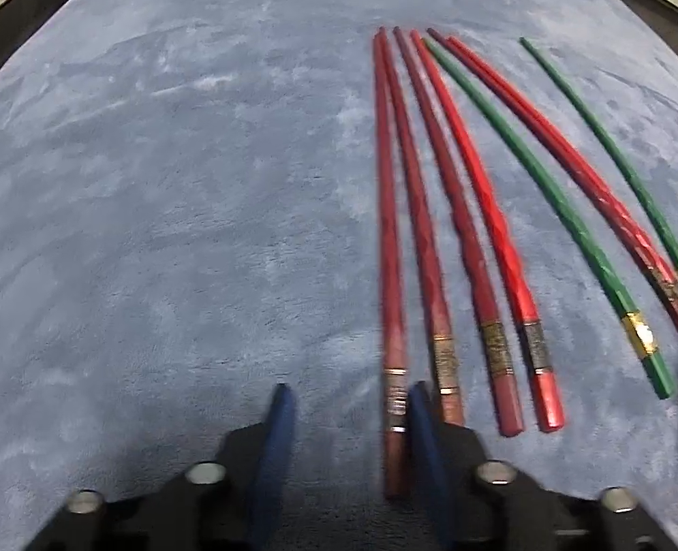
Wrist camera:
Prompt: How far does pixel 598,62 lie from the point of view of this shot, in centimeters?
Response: 26.8

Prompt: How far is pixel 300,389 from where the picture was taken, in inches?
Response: 4.9

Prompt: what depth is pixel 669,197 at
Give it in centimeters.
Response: 19.1

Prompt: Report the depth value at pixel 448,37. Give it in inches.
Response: 9.4

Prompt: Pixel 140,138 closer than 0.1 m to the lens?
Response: No

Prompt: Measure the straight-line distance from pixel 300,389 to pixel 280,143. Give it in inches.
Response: 4.1

